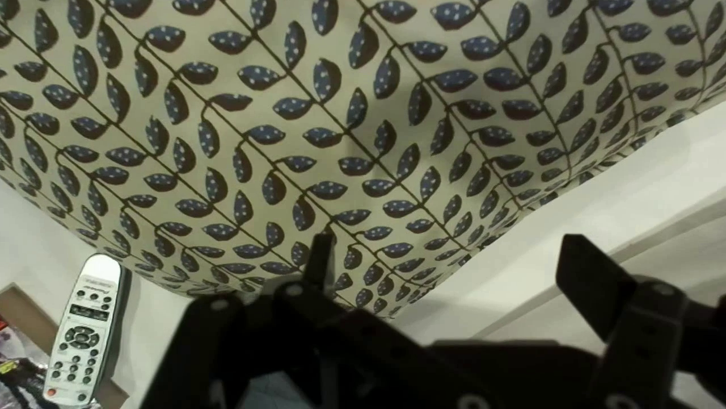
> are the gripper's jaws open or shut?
the gripper's jaws are open.
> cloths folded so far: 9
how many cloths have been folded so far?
9 cloths have been folded so far.
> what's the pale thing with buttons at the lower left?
a remote control
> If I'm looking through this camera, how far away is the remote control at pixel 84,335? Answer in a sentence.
The depth at the remote control at pixel 84,335 is 16.2in.
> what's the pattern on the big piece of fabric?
dark leaves on stems
